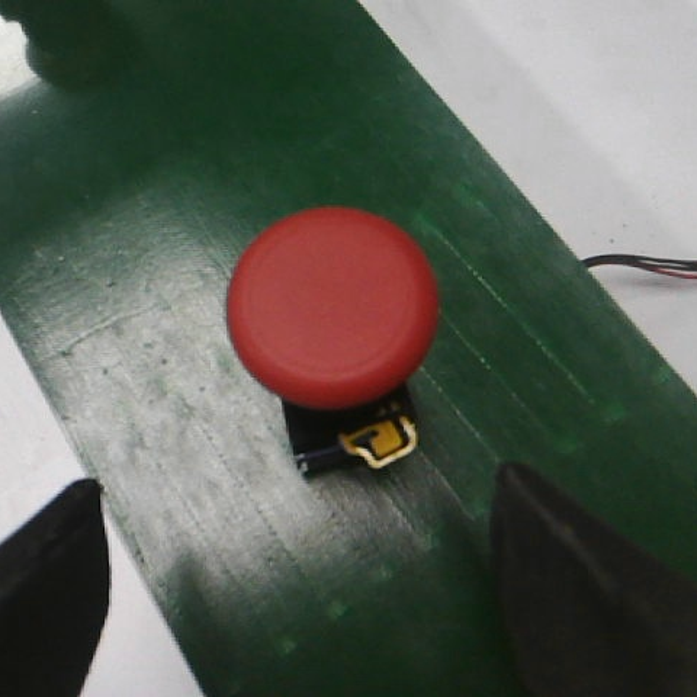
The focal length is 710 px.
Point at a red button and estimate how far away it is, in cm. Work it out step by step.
Location: (331, 298)
Endpoints: (227, 308), (437, 308)
Span in the image = 437 - 227 = 210 px
Actual span ≈ 3.5 cm
Depth = focal length * actual span / span in the image = 710 * 3.5 / 210 = 11.8 cm
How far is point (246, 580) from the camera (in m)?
0.18
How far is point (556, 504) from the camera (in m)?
0.10
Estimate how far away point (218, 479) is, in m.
0.19
